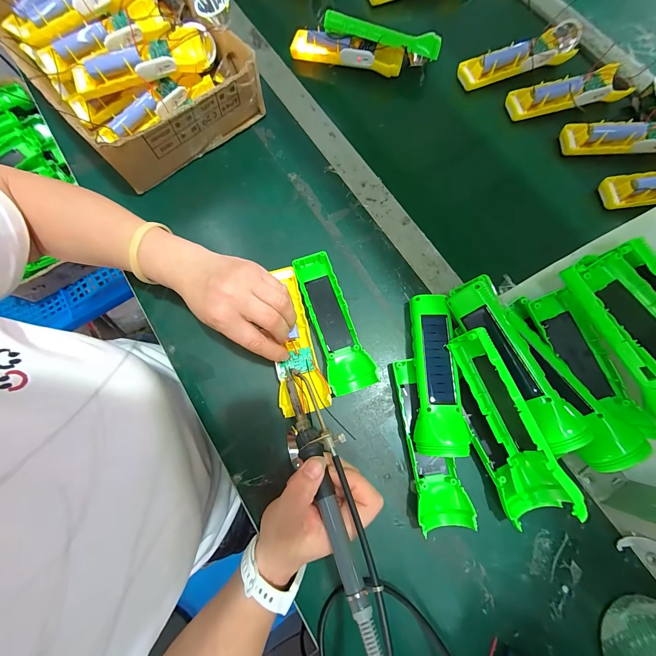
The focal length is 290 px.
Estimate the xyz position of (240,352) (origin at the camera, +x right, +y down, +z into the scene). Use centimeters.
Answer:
(-10.1, 2.8, 33.3)

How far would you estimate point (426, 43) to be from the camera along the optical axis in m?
0.40

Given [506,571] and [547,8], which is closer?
[506,571]

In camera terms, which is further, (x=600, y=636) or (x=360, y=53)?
(x=360, y=53)

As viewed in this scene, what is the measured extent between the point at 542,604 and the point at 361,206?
458mm

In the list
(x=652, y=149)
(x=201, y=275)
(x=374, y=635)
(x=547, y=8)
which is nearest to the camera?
(x=374, y=635)

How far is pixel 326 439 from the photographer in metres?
0.24

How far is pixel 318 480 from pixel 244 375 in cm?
15.4

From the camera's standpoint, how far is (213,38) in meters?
0.38

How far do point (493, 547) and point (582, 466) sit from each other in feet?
0.41

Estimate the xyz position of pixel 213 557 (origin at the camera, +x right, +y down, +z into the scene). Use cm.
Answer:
(-16.0, 32.2, 40.6)

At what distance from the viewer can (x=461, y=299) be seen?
0.966 ft

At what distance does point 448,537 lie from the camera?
0.934 feet

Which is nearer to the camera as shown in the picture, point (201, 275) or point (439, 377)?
point (201, 275)

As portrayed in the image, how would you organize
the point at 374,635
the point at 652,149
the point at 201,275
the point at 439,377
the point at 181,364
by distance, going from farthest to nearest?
the point at 652,149, the point at 181,364, the point at 439,377, the point at 201,275, the point at 374,635

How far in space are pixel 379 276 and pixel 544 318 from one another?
0.18m

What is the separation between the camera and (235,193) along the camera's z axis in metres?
0.39

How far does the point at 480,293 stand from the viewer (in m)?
0.28

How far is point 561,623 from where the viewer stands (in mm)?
269

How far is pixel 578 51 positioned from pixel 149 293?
68.7cm

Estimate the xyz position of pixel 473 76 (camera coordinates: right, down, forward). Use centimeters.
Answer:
(21.0, -36.2, 41.8)

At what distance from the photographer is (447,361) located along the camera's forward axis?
297 mm

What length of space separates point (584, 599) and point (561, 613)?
0.091 feet
